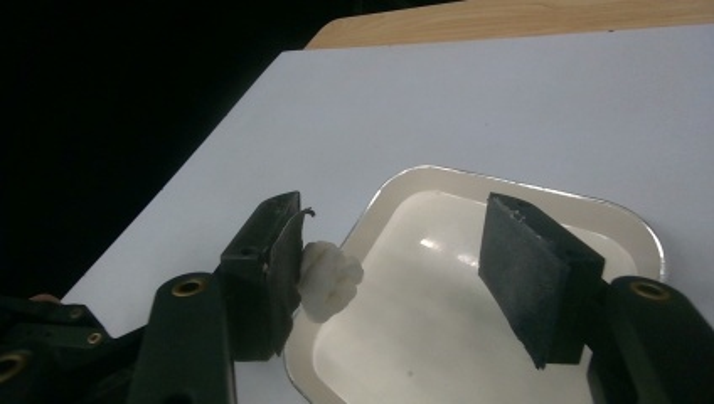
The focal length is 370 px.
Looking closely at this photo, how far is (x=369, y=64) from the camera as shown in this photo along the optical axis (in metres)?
0.382

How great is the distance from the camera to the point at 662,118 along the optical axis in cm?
19.7

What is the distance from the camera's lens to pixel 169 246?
36.5 cm

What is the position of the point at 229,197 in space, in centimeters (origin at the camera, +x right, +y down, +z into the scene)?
(-12.5, -0.4, 36.2)

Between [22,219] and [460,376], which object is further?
[22,219]

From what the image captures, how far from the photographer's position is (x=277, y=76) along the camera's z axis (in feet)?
1.564

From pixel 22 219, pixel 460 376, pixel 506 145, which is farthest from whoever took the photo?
pixel 22 219

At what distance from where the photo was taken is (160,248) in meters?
0.372

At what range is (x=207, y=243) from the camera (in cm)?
33.6

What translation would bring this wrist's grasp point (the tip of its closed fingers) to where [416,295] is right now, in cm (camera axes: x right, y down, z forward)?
(2.5, 4.6, 9.3)

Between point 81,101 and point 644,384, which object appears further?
point 81,101

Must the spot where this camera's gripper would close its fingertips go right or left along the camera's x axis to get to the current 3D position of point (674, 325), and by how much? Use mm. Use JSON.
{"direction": "right", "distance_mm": 40}

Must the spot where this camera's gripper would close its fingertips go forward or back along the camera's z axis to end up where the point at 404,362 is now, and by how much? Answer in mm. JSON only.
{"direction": "forward", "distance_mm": 74}

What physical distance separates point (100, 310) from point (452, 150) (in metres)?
0.366

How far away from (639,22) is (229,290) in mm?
327

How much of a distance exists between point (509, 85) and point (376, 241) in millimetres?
152

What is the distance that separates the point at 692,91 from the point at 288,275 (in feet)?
0.791

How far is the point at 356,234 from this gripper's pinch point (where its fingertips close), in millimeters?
121

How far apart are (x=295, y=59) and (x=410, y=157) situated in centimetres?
28.5

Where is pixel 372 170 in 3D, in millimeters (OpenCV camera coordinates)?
(13, -24, 285)

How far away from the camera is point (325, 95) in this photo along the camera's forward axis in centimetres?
38.9

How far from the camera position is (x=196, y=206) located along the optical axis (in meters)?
0.386

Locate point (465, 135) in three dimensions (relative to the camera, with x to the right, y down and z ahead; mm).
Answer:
(78, -47, 260)

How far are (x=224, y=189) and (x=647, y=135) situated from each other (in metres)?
0.345

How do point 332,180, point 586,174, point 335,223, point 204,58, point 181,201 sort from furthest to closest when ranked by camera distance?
point 204,58, point 181,201, point 332,180, point 335,223, point 586,174

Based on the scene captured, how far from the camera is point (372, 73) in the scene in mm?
368

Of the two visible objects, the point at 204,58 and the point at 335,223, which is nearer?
the point at 335,223
